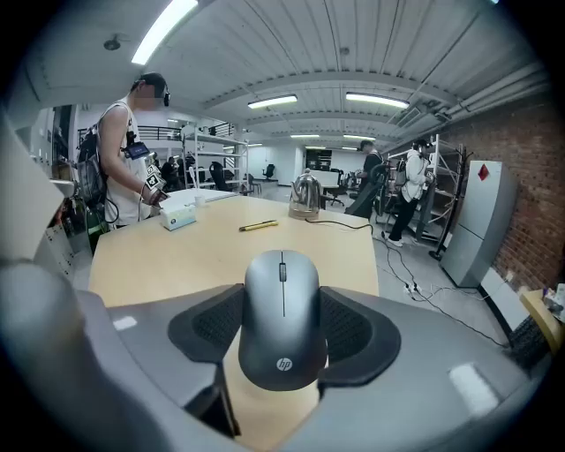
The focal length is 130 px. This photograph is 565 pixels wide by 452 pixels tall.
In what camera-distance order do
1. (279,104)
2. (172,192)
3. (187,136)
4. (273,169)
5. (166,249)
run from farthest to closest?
(273,169), (279,104), (187,136), (172,192), (166,249)

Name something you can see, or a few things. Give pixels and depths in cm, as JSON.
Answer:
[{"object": "dark grey computer mouse", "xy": [283, 329], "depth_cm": 7.5}]

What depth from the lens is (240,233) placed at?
0.472 m

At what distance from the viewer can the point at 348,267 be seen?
315 mm

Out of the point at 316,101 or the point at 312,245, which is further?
the point at 316,101

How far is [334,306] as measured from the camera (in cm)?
7.1

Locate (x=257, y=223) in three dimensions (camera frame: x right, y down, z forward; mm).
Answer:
(-106, 9, 562)

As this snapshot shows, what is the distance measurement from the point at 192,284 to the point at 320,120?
4.917 meters

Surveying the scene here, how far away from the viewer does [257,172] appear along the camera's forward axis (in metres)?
5.706

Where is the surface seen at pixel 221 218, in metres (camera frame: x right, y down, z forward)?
(-0.287, -0.015, 0.598)

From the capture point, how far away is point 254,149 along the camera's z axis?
5431 mm

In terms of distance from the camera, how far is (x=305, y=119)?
350.5cm

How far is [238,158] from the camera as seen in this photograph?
13.543ft

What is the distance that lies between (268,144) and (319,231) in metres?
5.734

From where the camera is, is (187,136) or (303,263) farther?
(187,136)

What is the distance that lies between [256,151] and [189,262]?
6.105 meters

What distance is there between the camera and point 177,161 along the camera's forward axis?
3325 millimetres

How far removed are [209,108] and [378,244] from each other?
4869mm
